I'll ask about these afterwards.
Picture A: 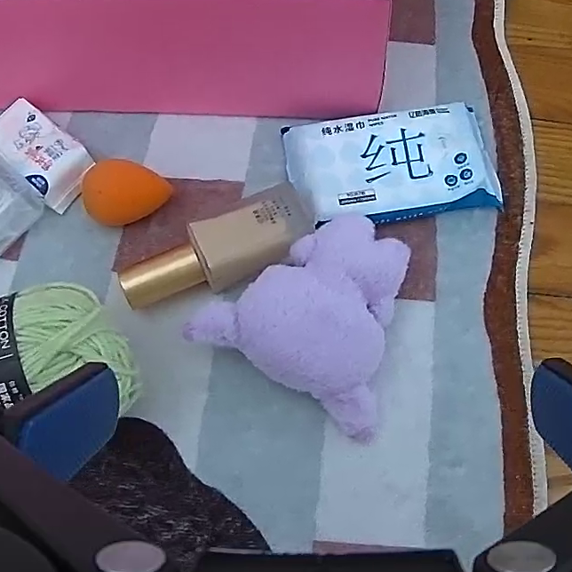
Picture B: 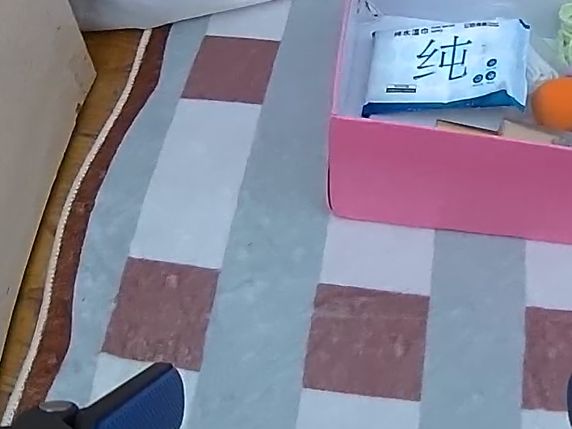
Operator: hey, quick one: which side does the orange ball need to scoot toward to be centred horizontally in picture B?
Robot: left
